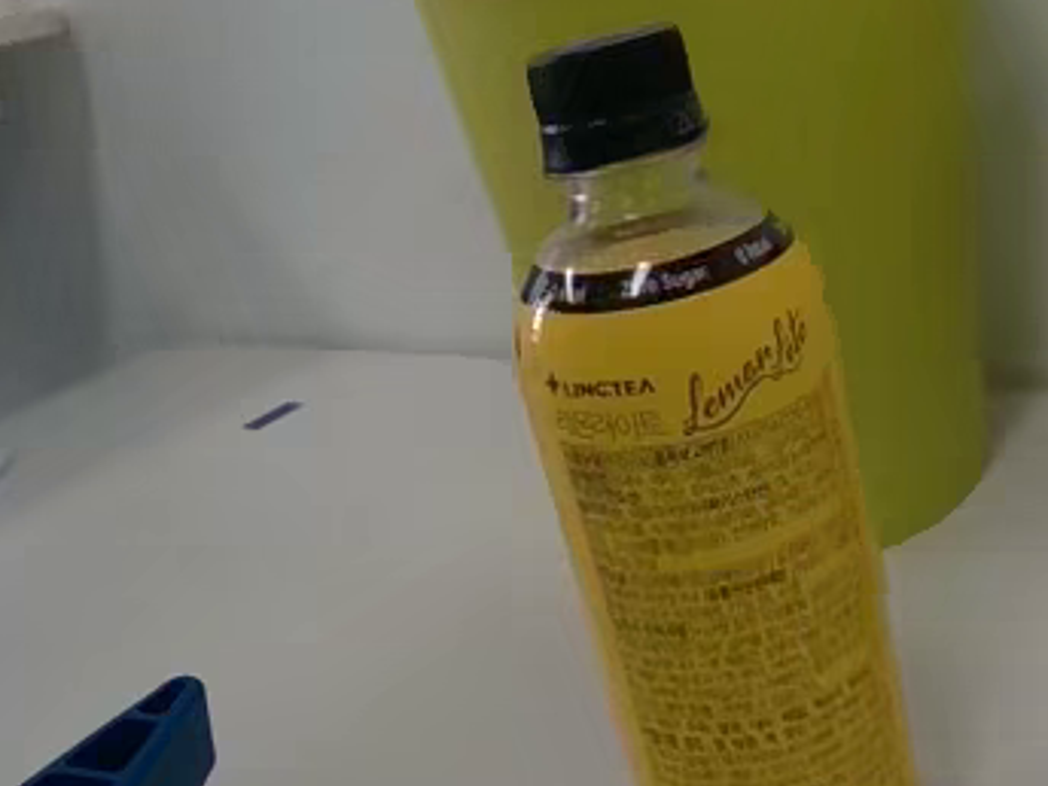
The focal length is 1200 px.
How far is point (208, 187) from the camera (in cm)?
85.9
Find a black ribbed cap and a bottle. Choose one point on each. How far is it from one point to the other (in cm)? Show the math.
Black ribbed cap: at (626, 95), depth ≈ 21.2 cm
Bottle: at (680, 388), depth ≈ 21.1 cm
Difference across the image ≈ 5.3 cm
Depth difference = 21.2 − 21.1 = 0.1 cm
Distance = √(difference across the image² + depth difference²) = √(5.3² + 0.1²) = 5.3 cm
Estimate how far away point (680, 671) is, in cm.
23.2
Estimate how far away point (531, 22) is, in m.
0.353
